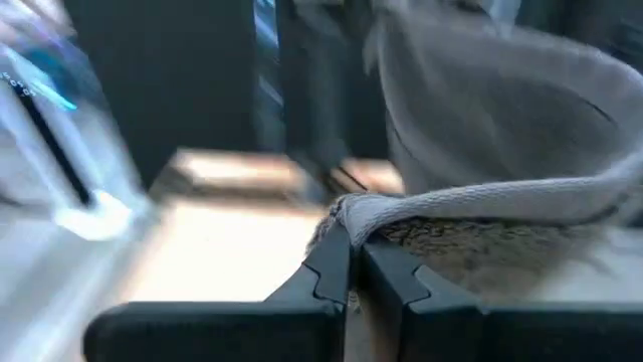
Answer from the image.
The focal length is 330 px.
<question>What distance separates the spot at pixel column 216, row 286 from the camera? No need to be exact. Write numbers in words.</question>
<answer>six hundred eighty-one millimetres</answer>
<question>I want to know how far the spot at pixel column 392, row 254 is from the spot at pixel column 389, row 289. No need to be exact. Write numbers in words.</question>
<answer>thirteen millimetres</answer>
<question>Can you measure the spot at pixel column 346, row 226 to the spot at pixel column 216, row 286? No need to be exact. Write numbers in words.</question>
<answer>six hundred fifty-nine millimetres</answer>
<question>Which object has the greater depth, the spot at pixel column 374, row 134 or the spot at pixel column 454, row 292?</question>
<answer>the spot at pixel column 374, row 134</answer>
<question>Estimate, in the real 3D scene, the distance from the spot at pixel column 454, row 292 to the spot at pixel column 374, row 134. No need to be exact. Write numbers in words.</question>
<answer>six hundred eighty-two millimetres</answer>
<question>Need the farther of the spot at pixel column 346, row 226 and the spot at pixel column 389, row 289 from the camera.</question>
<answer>the spot at pixel column 346, row 226</answer>
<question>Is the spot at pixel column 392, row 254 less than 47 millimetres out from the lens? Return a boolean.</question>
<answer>false</answer>
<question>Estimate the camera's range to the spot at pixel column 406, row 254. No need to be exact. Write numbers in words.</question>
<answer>seventy-nine millimetres</answer>
